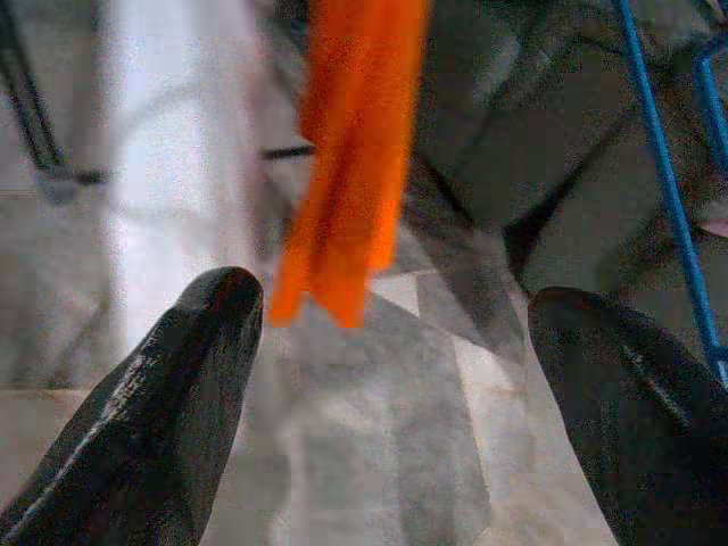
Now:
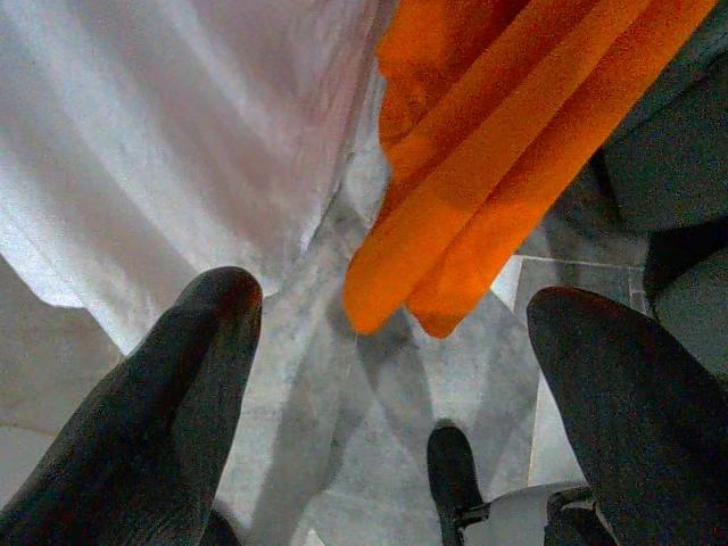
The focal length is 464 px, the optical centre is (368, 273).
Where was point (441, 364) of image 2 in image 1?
[375, 375]
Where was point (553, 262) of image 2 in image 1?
[437, 268]
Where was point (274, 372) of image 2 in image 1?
hidden
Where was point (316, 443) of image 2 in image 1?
[287, 478]
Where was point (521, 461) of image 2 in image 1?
[465, 434]
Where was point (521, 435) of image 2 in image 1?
[458, 412]
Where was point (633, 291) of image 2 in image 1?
[504, 274]
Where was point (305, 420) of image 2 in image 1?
[271, 461]
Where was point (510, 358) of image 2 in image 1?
[428, 353]
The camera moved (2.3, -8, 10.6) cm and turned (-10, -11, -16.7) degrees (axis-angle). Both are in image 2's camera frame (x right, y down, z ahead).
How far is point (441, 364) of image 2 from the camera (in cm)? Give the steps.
Same point in image 1: (375, 375)
Lens distortion: small
Corrected for the turn = (375, 375) rotated by (10, 11, 16.7) degrees = (445, 305)
Shift in y = 305 - 364 = -59 px
Pixels from centre = 305 - 273 = 32 px
Depth = (focal length × move down - pixels from centre × move ahead) / shift = (464 × (-8) - 32 × 10.6) / (-59) = (-3712 - 339.2) / (-59) = -4051.2 / (-59) = 68.7 cm
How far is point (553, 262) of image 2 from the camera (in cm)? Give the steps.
Same point in image 1: (437, 268)
Lens distortion: small
Corrected for the turn = (437, 268) rotated by (10, 11, 16.7) degrees = (543, 220)
Shift in y = 220 - 262 = -42 px
Pixels from centre = 220 - 273 = -53 px
Depth = (focal length × move down - pixels from centre × move ahead) / shift = (464 × (-8) - (-53) × 10.6) / (-42) = (-3712 - (-561.8)) / (-42) = -3150.2 / (-42) = 75.0 cm
